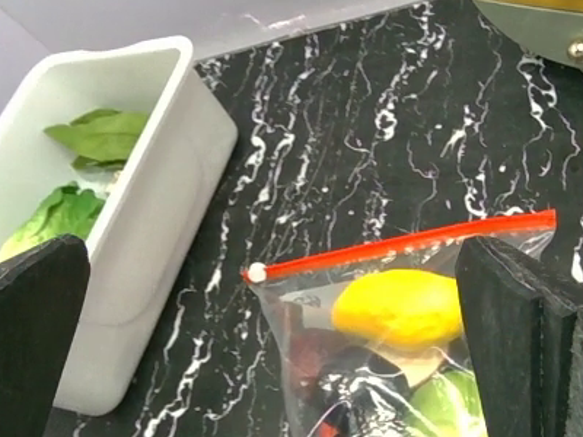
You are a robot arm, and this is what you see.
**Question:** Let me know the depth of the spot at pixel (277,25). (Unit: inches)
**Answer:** 33.9 in

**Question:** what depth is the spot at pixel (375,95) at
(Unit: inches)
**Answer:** 27.8 in

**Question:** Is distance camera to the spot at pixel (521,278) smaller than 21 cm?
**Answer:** yep

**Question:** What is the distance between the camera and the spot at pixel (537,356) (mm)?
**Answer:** 97 mm

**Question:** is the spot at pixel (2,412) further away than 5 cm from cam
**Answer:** yep

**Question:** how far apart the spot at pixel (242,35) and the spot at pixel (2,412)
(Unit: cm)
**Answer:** 84.3 cm

